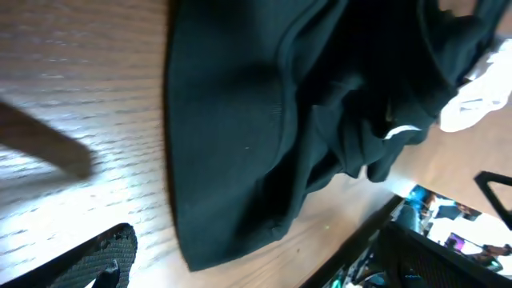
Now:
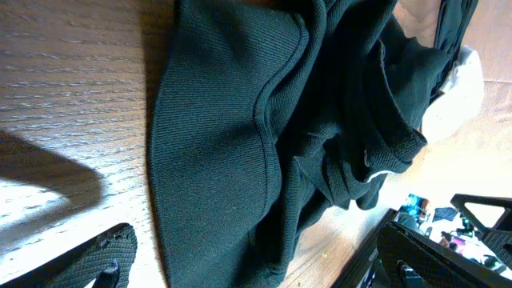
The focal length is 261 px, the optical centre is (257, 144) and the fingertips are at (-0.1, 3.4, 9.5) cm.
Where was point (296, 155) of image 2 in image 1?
[315, 104]
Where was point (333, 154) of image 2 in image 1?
[351, 112]
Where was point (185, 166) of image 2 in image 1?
[201, 95]
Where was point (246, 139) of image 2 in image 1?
[264, 79]
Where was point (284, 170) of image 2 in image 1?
[300, 120]
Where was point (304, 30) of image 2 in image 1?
out of view
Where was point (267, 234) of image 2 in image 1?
[276, 186]
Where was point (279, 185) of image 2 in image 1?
[294, 135]
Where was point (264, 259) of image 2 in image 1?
[270, 210]
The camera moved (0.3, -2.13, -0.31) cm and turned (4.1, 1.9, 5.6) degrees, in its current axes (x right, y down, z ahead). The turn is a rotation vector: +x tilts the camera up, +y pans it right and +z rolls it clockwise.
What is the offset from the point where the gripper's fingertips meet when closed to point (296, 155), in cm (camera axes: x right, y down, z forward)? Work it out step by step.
Same point in image 1: (315, 104)
Lens distortion: small
With the camera's turn undone = (315, 104) rotated by (-4.1, -1.9, -5.6) degrees = (302, 118)
Parallax in y = 118 - 155 = -37 px
Pixels from centre = 118 - 144 = -26 px
Depth = (focal length * move down - pixels from centre * move ahead) / parallax = (261 * (-2.13) - (-26) * (-0.31)) / (-37) = (-555.93 - 8.06) / (-37) = -563.99 / (-37) = 15.2 cm
Right of the camera = (x - centre x) * depth / focal length = (296 - 257) * 15.2 / 261 = 2.3 cm
Down from the camera = (y - centre y) * depth / focal length = (155 - 144) * 15.2 / 261 = 0.6 cm
From the fingertips = (right, down, depth) - fingertips = (2.3, 0.6, 15.2) - (-0.1, 3.4, 9.5) = (2.4, -2.8, 5.7) cm
Between the fingers? no
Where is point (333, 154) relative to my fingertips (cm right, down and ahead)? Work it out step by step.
Same point in image 1: (351, 112)
Lens distortion: small
With the camera's turn undone = (351, 112) rotated by (-4.1, -1.9, -5.6) degrees = (338, 123)
Parallax in y = 123 - 154 = -31 px
Pixels from centre = 123 - 144 = -21 px
Depth = (focal length * move down - pixels from centre * move ahead) / parallax = (261 * (-2.13) - (-21) * (-0.31)) / (-31) = (-555.93 - 6.51) / (-31) = -562.44 / (-31) = 18.1 cm
Right of the camera = (x - centre x) * depth / focal length = (333 - 257) * 18.1 / 261 = 5.3 cm
Down from the camera = (y - centre y) * depth / focal length = (154 - 144) * 18.1 / 261 = 0.7 cm
From the fingertips = (right, down, depth) - fingertips = (5.3, 0.7, 18.1) - (-0.1, 3.4, 9.5) = (5.4, -2.7, 8.6) cm
Between the fingers? no
